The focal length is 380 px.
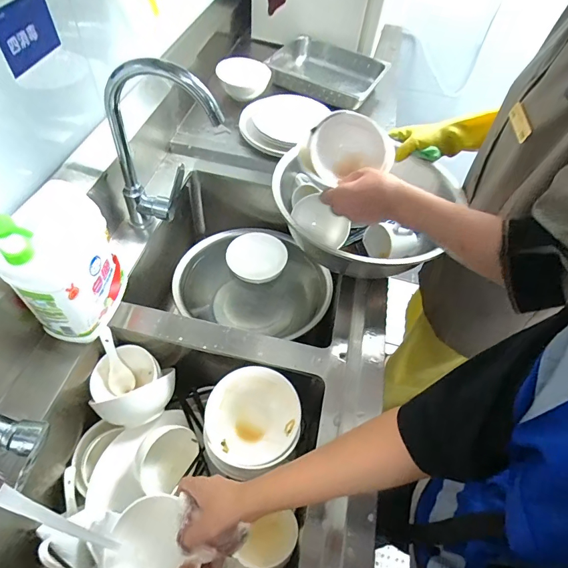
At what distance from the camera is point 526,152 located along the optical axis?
1.636ft

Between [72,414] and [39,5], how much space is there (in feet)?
2.00

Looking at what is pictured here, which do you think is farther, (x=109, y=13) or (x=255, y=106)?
(x=255, y=106)

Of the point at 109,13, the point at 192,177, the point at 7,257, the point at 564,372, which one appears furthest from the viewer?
the point at 192,177

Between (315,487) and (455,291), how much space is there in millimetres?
449

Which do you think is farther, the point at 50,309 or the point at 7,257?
the point at 50,309

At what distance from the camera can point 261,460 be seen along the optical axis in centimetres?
63.3

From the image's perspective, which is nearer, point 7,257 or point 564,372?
point 564,372

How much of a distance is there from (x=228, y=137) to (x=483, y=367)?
0.83 m

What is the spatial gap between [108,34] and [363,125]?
1.733 ft

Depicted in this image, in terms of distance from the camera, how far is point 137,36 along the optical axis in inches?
28.87

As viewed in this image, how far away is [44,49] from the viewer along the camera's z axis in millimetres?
542

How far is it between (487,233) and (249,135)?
64.2 centimetres

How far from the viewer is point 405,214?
50.4cm

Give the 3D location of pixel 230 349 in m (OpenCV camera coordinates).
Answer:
(-0.092, 0.111, 0.645)

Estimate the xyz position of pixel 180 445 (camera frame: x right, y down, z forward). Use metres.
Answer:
(-0.188, 0.291, 0.682)

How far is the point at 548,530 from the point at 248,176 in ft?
2.72

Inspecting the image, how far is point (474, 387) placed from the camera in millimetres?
329

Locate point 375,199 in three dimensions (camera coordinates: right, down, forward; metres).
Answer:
(0.128, -0.118, 0.529)

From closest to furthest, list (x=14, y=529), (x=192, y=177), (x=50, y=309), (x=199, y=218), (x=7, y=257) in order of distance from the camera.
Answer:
(x=7, y=257) → (x=50, y=309) → (x=14, y=529) → (x=192, y=177) → (x=199, y=218)

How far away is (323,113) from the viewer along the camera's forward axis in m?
0.96

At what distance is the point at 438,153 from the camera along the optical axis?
0.77 meters

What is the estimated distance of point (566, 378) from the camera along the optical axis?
9.31 inches
